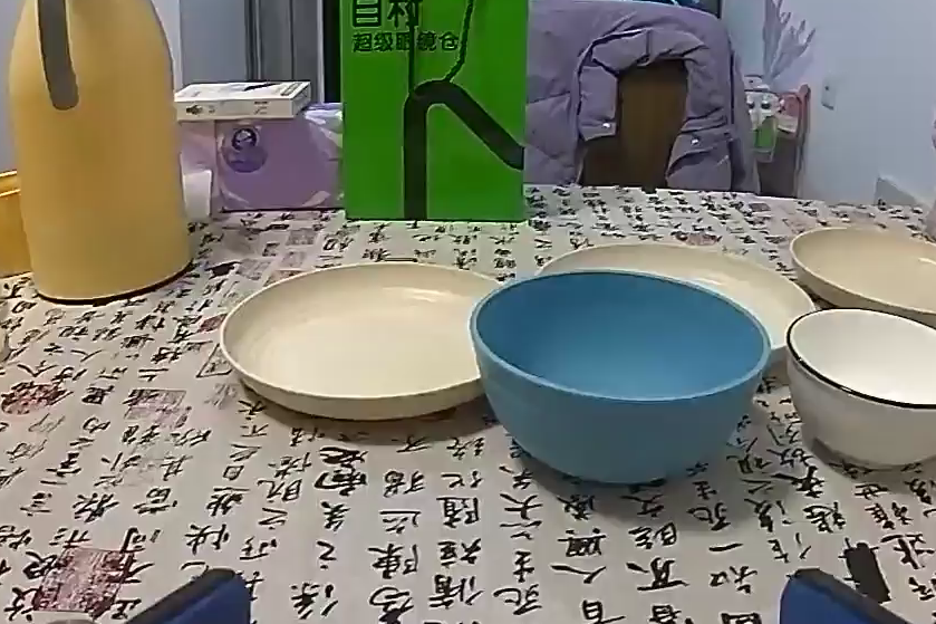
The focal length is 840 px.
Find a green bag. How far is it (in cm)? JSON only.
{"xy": [431, 8], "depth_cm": 71.4}
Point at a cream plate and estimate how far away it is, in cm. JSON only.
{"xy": [363, 341], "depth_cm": 56.2}
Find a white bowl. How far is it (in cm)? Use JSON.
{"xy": [896, 371], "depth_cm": 47.3}
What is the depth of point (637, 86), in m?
1.438
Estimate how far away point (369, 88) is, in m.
0.747
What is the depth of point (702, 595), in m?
0.354
